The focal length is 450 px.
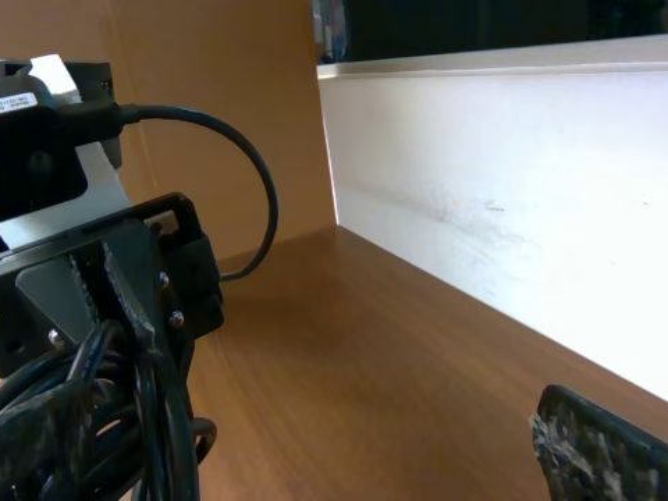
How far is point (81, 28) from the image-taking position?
2.597ft

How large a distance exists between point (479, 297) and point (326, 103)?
57.5 centimetres

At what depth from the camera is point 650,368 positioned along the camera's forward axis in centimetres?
54.1

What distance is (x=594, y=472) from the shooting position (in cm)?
8.0

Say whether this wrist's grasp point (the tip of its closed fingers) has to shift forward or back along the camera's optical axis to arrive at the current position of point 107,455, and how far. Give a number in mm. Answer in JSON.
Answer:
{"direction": "forward", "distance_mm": 22}

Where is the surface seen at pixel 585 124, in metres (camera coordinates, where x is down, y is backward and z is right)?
(-0.145, -0.529, 0.289)

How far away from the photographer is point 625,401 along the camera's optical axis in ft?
1.773

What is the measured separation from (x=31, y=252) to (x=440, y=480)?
1.449 ft

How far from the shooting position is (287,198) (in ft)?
3.573

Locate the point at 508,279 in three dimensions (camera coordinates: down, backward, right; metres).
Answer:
(0.044, -0.703, 0.267)

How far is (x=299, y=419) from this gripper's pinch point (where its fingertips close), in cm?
50.6

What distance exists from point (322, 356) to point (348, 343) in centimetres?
4.9

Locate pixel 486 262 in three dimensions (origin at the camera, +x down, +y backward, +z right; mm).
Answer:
(19, -737, 244)

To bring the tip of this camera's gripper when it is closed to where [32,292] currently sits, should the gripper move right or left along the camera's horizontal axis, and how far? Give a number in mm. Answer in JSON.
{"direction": "left", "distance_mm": 106}

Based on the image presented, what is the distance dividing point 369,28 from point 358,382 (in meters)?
0.784

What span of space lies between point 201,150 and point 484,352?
688 millimetres

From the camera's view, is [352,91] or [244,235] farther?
[244,235]

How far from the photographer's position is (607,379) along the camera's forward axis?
22.67 inches

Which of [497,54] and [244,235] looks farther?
[244,235]

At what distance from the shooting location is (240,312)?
82.3cm

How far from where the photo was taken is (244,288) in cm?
91.0

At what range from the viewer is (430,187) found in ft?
2.644

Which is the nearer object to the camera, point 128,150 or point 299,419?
point 299,419

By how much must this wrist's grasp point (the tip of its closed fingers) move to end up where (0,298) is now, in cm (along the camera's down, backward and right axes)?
(-1.6, -7.3, -12.4)

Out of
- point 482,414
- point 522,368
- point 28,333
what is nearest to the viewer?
point 28,333

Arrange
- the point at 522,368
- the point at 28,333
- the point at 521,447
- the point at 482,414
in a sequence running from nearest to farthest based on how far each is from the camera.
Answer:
the point at 28,333 → the point at 521,447 → the point at 482,414 → the point at 522,368

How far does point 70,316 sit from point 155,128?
2.756 ft
